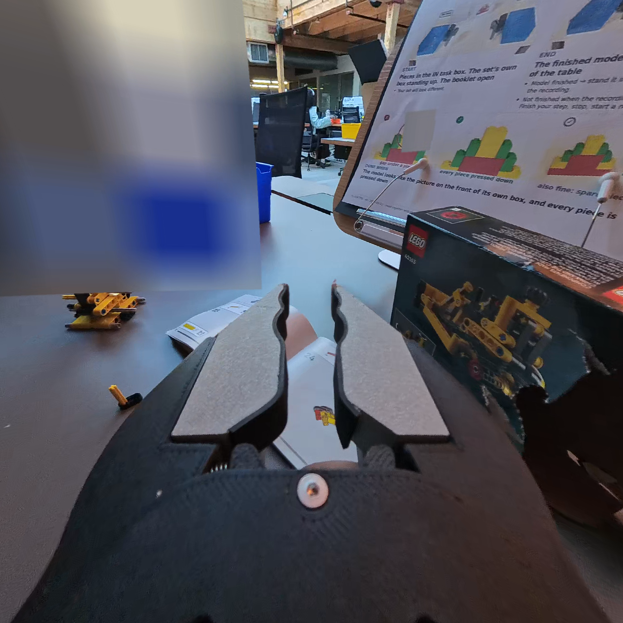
How far back from the lens is pixel <356, 190>?
About 335 millimeters.
How far back from the lens is pixel <566, 408>?
About 124 millimeters.
How far back from the lens is pixel <558, 365>?
About 115 millimeters.
How far back from the lens is pixel <18, 480>?
About 161 millimeters.
